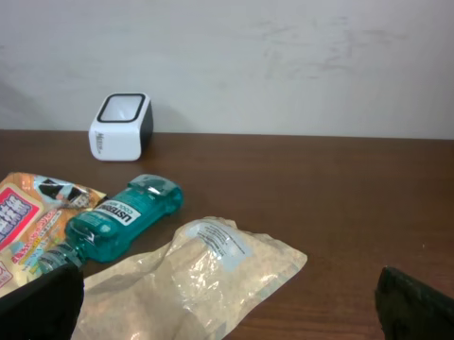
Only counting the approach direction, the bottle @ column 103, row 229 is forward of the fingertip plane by 19.4 cm.
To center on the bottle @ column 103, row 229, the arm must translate left.
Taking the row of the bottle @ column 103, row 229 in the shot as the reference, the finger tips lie below it.
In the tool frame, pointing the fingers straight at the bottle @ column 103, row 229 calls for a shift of 13.3 cm to the left and 12.2 cm down.
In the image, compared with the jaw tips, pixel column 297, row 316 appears lower.
